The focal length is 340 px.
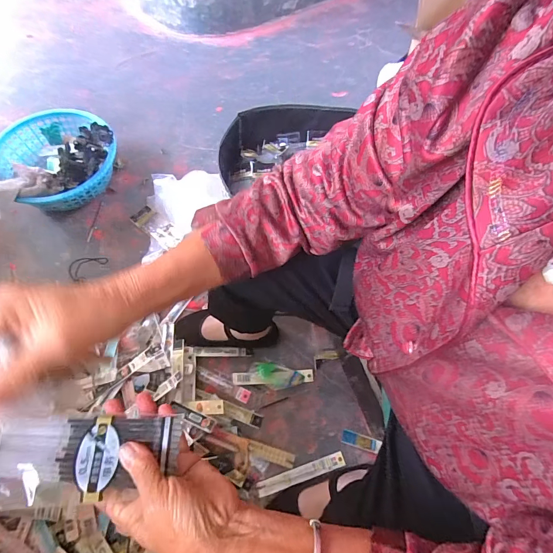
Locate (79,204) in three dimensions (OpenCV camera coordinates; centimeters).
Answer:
(-55.5, -20.4, 91.7)

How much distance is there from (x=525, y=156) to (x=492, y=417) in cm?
14.5

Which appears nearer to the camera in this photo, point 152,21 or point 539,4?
point 539,4

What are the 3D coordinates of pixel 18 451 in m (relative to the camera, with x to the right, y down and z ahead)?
(-0.197, 0.133, 0.252)

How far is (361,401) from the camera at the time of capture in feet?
2.247

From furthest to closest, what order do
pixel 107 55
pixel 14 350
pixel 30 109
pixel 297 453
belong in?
pixel 107 55
pixel 30 109
pixel 297 453
pixel 14 350

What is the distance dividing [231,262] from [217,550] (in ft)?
0.705

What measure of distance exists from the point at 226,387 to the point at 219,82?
1.050 meters

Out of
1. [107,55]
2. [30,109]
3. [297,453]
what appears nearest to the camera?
[297,453]

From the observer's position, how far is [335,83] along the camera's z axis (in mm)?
1248

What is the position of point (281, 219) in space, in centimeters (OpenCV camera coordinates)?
(0.4, -5.5, 32.5)

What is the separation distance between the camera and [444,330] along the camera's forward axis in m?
0.220

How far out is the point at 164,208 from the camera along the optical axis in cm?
91.0

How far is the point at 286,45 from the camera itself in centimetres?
134.8

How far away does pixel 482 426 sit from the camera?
0.218 meters

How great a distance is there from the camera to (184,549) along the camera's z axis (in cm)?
23.4

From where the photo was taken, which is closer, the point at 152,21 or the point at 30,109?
the point at 30,109

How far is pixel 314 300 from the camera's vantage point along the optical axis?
1.406ft

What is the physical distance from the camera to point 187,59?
49.93 inches

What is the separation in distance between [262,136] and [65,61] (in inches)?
37.01

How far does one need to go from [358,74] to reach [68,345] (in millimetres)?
1407

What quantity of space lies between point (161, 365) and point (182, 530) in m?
0.523

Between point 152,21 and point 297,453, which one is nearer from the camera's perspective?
point 297,453
